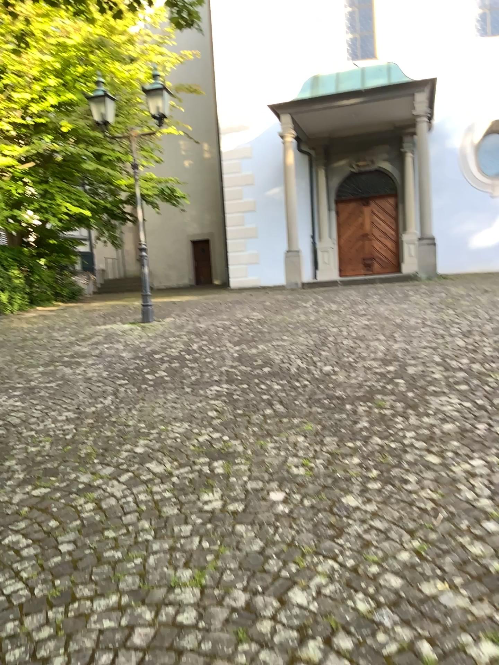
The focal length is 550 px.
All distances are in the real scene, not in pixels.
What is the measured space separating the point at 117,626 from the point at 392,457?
1.58 meters

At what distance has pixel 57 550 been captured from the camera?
2256 millimetres

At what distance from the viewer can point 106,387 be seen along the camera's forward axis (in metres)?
4.87

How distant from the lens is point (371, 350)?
4902mm

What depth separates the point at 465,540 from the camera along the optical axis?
6.68ft

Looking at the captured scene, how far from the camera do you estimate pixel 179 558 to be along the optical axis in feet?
6.93

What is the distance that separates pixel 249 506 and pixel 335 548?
1.68 ft

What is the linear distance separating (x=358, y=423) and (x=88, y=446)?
167 centimetres

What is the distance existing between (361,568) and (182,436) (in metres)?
1.74

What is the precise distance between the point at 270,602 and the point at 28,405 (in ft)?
10.5

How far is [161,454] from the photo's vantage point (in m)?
3.19

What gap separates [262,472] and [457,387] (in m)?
1.68

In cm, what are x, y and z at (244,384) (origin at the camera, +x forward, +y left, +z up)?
(443, 3, -48)

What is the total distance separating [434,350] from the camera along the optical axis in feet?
15.2

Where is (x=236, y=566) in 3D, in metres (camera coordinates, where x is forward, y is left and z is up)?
(2.02, 0.04, -0.88)

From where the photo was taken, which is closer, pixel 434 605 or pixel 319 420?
pixel 434 605

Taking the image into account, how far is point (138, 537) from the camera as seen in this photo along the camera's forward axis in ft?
7.54

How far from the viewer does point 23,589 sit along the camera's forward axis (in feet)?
6.61

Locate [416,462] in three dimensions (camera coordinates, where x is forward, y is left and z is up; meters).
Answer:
(2.71, -0.82, -0.67)
